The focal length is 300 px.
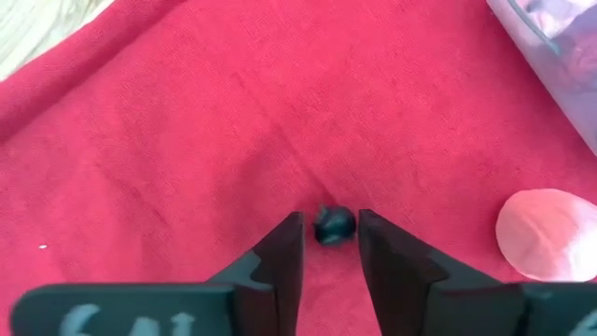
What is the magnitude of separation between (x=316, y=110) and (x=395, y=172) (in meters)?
0.037

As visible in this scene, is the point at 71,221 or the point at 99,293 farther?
the point at 71,221

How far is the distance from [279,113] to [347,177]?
3.5 cm

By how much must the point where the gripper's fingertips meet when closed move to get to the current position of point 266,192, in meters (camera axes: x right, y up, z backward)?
(-0.023, 0.011, -0.002)

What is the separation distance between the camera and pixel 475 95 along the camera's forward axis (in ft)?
0.377

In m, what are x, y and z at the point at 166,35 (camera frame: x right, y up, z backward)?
(-0.049, 0.049, -0.108)

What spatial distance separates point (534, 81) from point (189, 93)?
13.1 cm

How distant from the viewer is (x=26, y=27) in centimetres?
10.8

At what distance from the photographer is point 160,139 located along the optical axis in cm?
10.8

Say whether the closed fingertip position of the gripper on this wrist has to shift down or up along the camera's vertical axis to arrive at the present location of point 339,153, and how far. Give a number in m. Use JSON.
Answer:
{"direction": "up", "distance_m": 0.025}

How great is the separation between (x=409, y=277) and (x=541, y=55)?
0.330ft

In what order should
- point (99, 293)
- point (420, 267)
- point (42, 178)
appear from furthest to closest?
point (42, 178) → point (420, 267) → point (99, 293)

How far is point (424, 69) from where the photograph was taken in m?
0.113

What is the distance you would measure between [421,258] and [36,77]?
0.139 meters

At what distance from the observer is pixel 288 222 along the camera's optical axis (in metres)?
0.093

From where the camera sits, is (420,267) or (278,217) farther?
(278,217)

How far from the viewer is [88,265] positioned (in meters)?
0.108

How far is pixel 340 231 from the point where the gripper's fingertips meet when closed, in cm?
0.6

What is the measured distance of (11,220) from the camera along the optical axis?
10.6cm

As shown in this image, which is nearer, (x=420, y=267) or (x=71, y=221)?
(x=420, y=267)

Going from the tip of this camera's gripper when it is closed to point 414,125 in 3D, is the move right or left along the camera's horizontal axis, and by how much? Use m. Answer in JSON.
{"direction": "right", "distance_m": 0.033}

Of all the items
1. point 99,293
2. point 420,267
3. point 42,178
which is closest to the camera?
point 99,293

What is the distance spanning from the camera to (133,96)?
10.7 centimetres

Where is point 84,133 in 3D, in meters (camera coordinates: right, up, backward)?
(-0.078, 0.013, -0.107)

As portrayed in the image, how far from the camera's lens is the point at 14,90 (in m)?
0.107

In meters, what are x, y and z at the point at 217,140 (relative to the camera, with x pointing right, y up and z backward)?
(-0.030, 0.011, -0.110)

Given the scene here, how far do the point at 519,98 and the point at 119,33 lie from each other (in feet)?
0.500
